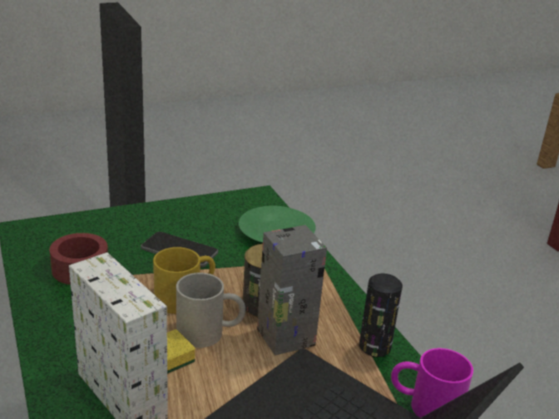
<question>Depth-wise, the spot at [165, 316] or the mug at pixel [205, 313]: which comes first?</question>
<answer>the spot at [165, 316]</answer>
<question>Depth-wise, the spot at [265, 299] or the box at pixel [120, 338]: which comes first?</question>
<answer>the box at pixel [120, 338]</answer>
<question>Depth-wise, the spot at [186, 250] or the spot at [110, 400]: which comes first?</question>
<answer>the spot at [110, 400]</answer>
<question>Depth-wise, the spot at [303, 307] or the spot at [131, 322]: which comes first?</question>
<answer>the spot at [131, 322]</answer>
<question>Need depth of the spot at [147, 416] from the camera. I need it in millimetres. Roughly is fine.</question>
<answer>995 mm</answer>
